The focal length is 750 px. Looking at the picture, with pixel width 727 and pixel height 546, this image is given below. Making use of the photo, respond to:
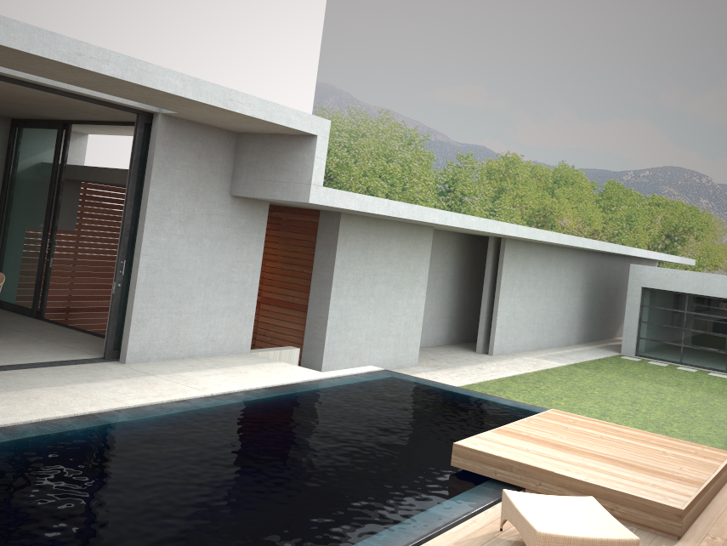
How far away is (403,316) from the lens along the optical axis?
604 inches

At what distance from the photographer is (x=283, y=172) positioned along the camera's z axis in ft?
34.0

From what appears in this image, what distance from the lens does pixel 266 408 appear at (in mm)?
8495

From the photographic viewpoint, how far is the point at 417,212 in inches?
487

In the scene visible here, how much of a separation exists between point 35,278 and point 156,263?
3.57m

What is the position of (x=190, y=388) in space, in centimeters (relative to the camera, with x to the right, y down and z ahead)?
(-202, 133, 899)

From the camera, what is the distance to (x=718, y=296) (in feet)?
70.9

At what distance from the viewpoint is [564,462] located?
6.82 meters

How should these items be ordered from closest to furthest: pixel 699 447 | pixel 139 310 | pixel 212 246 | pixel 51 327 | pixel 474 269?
pixel 699 447 < pixel 139 310 < pixel 212 246 < pixel 51 327 < pixel 474 269

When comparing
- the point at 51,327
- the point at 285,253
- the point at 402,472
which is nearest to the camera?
the point at 402,472

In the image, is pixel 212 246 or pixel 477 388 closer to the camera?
pixel 212 246

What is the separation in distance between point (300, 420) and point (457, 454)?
75.5 inches

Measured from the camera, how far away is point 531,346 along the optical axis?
834 inches

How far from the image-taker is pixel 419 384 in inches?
429

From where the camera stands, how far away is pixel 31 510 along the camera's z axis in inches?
201

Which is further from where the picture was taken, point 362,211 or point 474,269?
point 474,269

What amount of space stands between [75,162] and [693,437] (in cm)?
1196

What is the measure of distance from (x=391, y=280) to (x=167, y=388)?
667cm

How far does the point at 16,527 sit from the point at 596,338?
2339cm

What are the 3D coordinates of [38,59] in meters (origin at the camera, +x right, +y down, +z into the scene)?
(-3.03, -1.98, 6.92)

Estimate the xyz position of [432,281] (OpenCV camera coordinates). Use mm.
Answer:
(1748, 197, 19122)

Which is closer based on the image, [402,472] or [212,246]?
[402,472]

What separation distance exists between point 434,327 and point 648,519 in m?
13.5
